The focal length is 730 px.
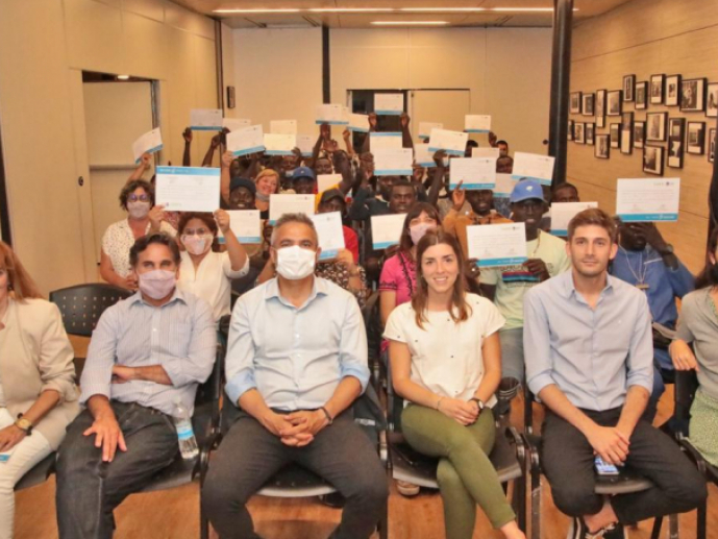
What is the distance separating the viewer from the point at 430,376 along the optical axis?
10.7 feet

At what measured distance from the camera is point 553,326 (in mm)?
3302

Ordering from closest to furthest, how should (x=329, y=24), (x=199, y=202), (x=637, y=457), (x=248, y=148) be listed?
(x=637, y=457)
(x=199, y=202)
(x=248, y=148)
(x=329, y=24)

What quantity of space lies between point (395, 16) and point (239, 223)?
33.3 feet

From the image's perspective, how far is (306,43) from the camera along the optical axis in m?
15.2

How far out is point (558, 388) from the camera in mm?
3253

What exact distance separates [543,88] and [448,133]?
30.6 feet

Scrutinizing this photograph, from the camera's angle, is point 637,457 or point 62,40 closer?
point 637,457

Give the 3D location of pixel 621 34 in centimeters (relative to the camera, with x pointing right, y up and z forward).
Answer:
(428, 382, 1185)

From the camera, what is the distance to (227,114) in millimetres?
14640

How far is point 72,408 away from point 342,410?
125cm

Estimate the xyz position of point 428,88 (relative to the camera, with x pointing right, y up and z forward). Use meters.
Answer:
(1.49, 3.86, 15.48)

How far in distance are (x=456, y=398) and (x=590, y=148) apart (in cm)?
1133

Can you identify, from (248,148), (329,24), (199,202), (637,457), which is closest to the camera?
(637,457)

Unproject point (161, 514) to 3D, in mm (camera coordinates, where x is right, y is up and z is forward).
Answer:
(-1013, -1253, 3716)

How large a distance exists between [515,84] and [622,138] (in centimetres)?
434

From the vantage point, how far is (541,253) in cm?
443

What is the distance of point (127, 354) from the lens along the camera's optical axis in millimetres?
3306

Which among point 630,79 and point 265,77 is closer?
point 630,79

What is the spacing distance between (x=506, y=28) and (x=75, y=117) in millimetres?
10339

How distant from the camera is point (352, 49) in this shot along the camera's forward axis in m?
15.3

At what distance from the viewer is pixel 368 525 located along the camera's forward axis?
288 centimetres

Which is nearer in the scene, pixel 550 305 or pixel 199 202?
pixel 550 305
